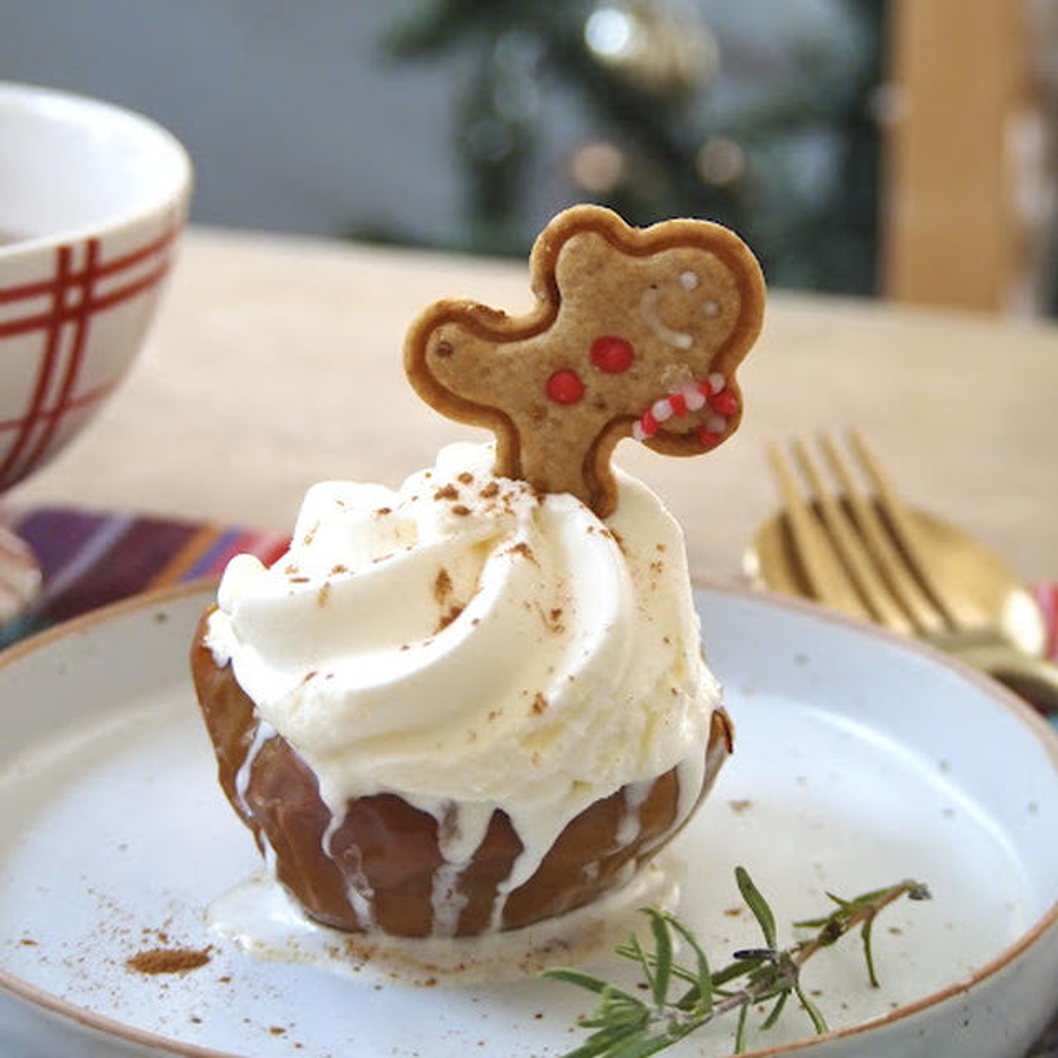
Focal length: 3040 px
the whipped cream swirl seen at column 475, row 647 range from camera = 41.1 cm
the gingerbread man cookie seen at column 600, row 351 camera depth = 43.0 cm
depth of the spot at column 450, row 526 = 43.0 cm
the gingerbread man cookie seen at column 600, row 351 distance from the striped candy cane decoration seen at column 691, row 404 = 1.5 cm
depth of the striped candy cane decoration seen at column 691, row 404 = 42.9 cm
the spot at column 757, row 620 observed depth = 50.8 cm
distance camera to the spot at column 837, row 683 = 50.1 cm
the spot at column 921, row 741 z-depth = 48.6 cm
